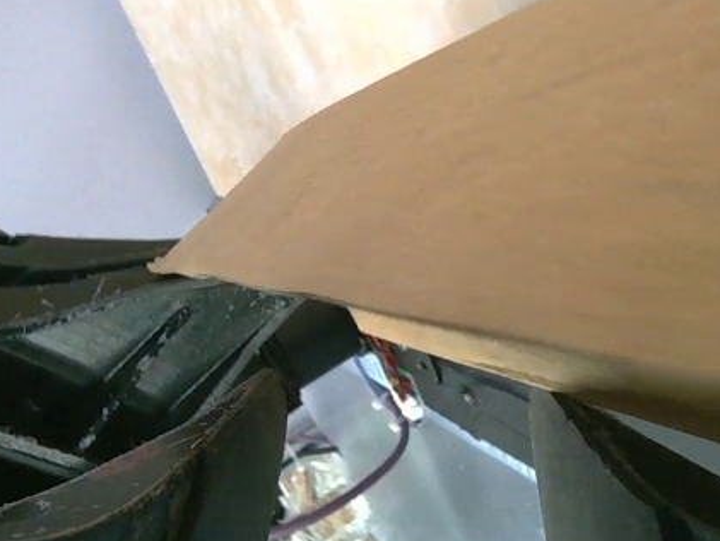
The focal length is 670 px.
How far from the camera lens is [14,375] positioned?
185 millimetres

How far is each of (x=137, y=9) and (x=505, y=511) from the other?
19.41 inches

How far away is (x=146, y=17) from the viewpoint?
0.575 meters

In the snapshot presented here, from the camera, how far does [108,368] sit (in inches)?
7.54

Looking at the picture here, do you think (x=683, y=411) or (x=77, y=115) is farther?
(x=77, y=115)

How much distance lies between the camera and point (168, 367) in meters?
0.197

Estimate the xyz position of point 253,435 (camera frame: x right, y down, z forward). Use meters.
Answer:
(-0.018, 0.029, 0.118)

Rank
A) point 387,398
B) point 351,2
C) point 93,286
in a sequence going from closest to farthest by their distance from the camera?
point 93,286 → point 351,2 → point 387,398

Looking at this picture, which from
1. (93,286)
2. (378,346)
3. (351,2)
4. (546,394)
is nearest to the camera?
(546,394)

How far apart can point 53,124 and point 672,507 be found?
0.688 meters

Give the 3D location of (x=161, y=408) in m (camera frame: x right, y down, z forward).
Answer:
(-0.058, 0.041, 0.204)

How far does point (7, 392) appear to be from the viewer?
0.182m

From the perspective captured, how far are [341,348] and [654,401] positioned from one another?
0.358 meters

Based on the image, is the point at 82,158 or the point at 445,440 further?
the point at 82,158

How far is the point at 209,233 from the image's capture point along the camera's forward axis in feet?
0.575

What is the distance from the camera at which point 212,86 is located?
51.8 cm

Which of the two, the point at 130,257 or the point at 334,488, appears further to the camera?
the point at 334,488

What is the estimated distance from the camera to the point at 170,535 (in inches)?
3.11

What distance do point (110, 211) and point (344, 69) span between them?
437 millimetres

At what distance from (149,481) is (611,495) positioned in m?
0.060

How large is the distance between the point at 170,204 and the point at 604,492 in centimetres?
67.6

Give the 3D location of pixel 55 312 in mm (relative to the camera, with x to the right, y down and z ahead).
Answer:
(-74, 10, 172)

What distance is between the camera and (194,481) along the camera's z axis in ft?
0.290
